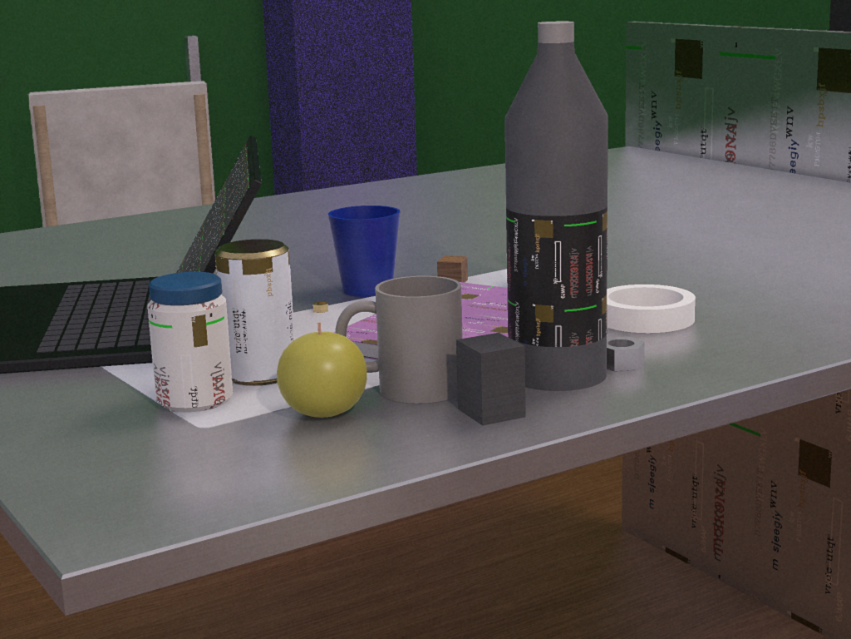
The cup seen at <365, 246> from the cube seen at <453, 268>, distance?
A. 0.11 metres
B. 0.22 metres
A. 0.11 metres
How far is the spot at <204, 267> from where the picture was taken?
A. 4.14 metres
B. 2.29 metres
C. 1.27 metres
C. 1.27 metres
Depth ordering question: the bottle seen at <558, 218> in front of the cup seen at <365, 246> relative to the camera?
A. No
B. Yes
B. Yes
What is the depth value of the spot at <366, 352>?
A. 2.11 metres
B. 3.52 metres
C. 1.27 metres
C. 1.27 metres
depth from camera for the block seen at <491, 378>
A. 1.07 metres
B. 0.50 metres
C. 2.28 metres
A. 1.07 metres
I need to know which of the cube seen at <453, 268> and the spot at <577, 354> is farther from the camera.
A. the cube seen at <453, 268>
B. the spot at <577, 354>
A. the cube seen at <453, 268>
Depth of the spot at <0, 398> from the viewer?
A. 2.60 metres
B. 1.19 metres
B. 1.19 metres
